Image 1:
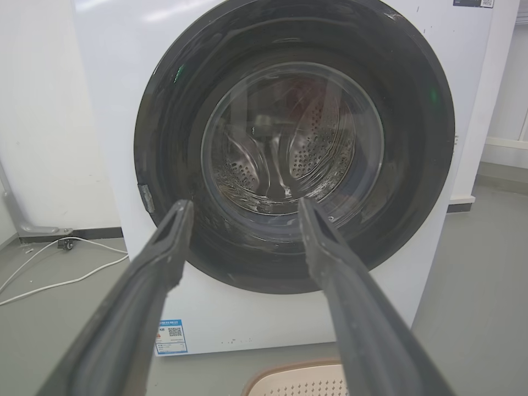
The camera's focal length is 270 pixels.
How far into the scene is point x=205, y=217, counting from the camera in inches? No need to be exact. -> It's about 18 inches away.
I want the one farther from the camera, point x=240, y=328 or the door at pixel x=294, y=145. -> Point x=240, y=328, by depth.
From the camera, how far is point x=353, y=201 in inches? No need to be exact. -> About 20 inches from the camera.
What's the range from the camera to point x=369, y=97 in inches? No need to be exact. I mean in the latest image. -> It's about 16 inches away.
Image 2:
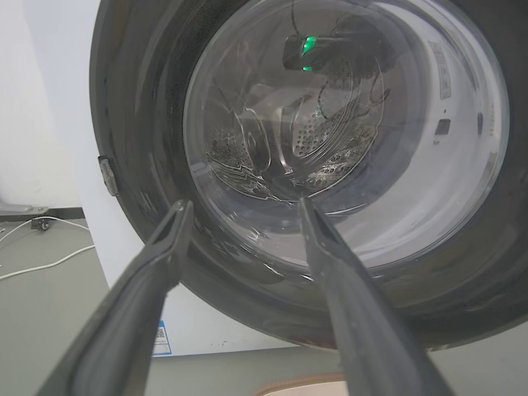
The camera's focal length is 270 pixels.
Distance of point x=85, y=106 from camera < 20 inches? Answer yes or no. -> yes
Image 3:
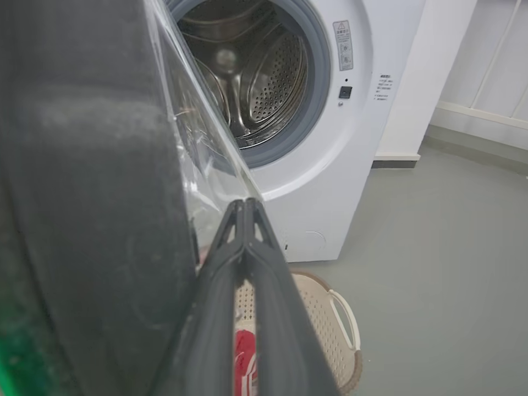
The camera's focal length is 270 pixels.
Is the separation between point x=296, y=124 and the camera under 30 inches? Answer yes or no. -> yes
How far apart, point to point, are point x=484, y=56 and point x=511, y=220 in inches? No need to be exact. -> Around 40 inches, point to point.
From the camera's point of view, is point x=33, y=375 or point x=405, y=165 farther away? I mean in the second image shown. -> Point x=33, y=375 sits farther back.
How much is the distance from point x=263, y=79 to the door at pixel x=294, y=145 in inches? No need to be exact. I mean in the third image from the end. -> It comes to 5 inches.
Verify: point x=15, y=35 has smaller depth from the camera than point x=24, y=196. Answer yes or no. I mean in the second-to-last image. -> yes
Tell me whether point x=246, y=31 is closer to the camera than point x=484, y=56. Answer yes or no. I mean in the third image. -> yes
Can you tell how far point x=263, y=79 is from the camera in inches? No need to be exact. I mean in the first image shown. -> Close to 16 inches.
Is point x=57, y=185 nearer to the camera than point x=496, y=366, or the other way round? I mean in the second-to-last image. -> Point x=496, y=366, by the look of it.
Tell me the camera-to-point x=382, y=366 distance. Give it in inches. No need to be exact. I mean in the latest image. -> That's 23 inches.
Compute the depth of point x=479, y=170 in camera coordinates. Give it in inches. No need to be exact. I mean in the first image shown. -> Approximately 63 inches.
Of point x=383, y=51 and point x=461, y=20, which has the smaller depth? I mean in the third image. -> Closer: point x=383, y=51
